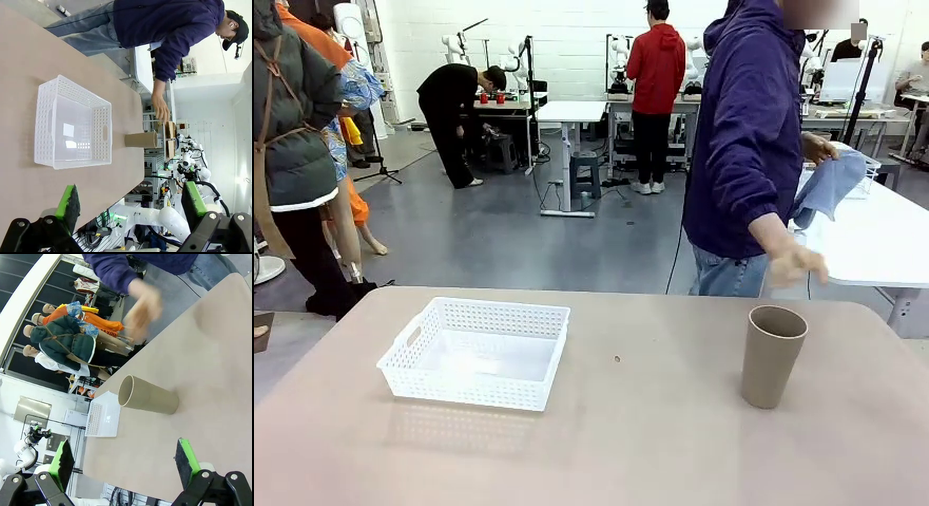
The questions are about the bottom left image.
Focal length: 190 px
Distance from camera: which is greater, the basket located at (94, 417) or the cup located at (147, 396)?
the basket
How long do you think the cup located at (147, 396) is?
171 mm
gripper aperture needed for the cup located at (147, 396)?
72 mm
